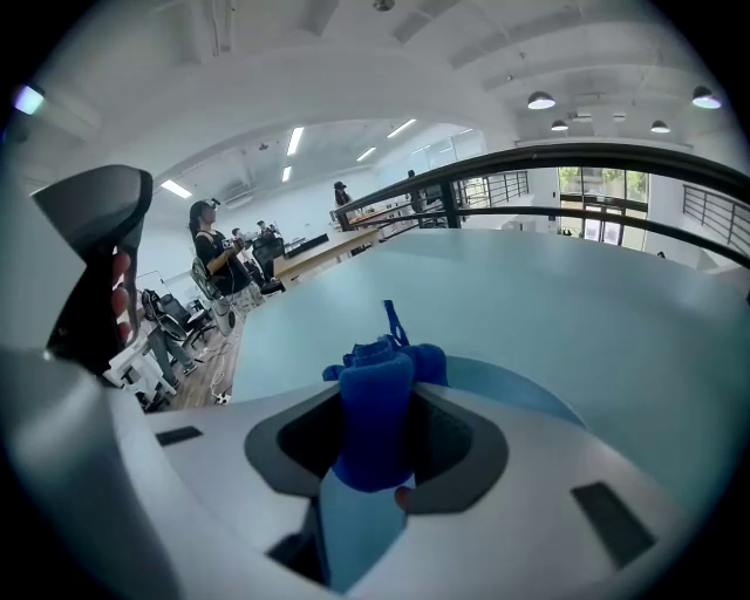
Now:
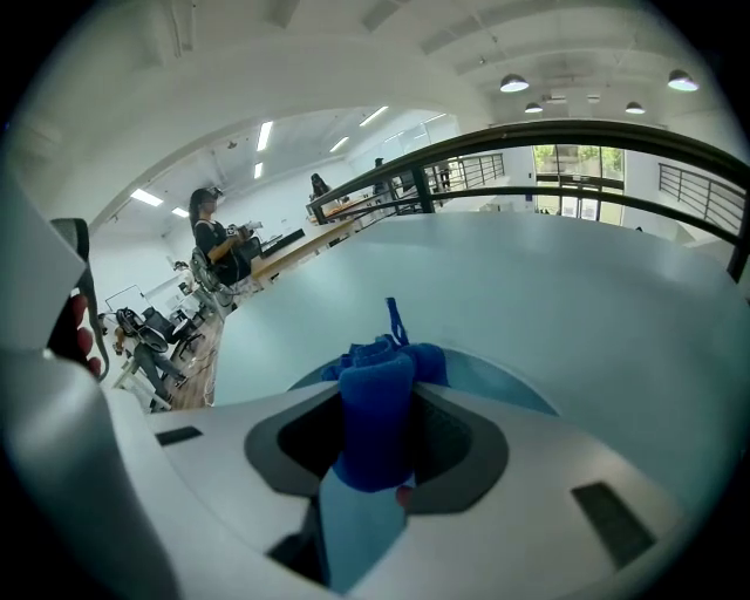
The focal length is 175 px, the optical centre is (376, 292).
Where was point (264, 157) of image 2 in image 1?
[293, 161]
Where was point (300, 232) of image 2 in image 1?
[324, 237]
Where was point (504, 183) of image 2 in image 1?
[527, 202]
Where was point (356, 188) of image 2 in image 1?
[380, 199]
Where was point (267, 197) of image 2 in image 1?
[294, 200]
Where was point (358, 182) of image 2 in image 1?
[381, 194]
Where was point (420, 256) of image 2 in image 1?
[440, 269]
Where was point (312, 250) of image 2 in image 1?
[333, 256]
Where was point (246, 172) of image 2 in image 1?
[275, 175]
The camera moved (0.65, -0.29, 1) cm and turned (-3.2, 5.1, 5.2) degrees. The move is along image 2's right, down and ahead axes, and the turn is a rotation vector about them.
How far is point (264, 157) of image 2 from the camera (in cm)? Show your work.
In image 1: (293, 161)
Lens distortion: too large to triangulate
Estimated depth ≈ 401.7 cm
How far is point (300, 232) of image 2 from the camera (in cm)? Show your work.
In image 1: (324, 237)
Lens distortion: small
Without the rotation = (324, 237) rotated by (3.2, -5.1, -5.2) degrees = (300, 230)
Disparity in y = 230 - 232 = -2 px, too small to triangulate
Estimated depth ≈ 149.1 cm
